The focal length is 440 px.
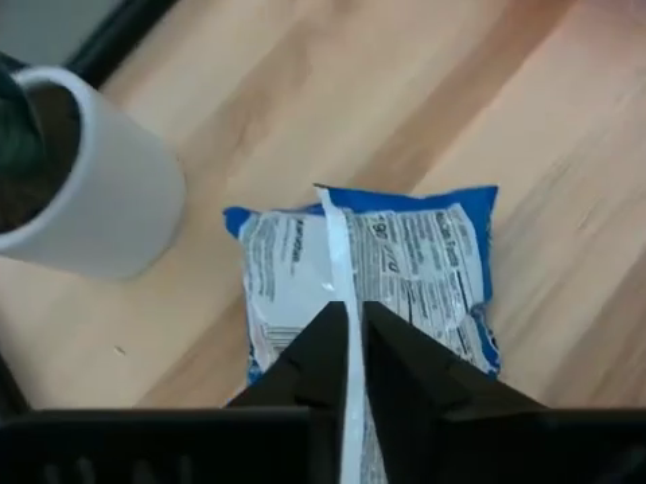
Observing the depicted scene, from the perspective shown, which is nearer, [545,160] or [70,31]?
[545,160]

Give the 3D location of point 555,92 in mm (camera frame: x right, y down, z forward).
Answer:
(117, -76, 222)

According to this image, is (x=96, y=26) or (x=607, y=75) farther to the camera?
(x=96, y=26)

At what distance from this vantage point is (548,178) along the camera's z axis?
0.695 ft

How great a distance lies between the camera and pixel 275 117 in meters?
0.258

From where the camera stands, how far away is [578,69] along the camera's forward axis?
0.222 m

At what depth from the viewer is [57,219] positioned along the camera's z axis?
0.194 metres

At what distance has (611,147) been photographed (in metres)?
0.209

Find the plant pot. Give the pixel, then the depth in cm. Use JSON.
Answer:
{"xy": [81, 190], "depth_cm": 19.9}

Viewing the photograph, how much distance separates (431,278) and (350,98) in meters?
0.118

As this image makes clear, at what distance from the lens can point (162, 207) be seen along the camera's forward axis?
0.809ft

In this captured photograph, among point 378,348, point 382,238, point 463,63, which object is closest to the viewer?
point 378,348

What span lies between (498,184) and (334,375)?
178mm

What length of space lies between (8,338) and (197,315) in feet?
0.432

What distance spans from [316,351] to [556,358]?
158 mm

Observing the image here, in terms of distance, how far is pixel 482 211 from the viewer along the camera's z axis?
19.8 cm

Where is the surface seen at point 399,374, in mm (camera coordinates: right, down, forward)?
(13, 22, 73)

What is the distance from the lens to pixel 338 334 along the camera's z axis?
85mm
